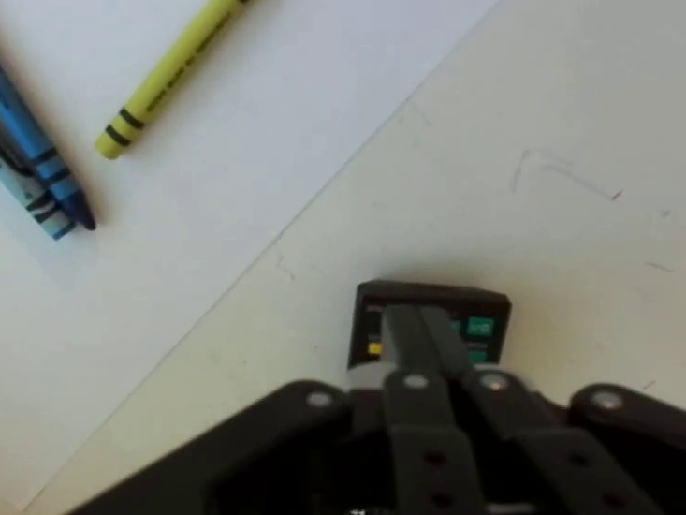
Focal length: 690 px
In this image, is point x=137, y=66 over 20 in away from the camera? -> no
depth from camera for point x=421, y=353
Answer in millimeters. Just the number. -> 142
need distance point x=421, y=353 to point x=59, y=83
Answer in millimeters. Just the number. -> 129
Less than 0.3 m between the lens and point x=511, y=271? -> yes
